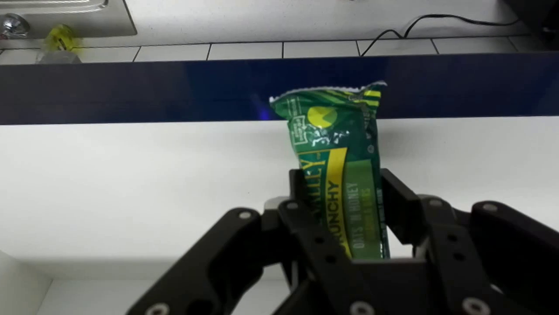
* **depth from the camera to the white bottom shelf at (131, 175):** 27 cm
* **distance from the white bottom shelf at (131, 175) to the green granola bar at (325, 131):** 19 cm
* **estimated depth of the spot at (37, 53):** 90 cm
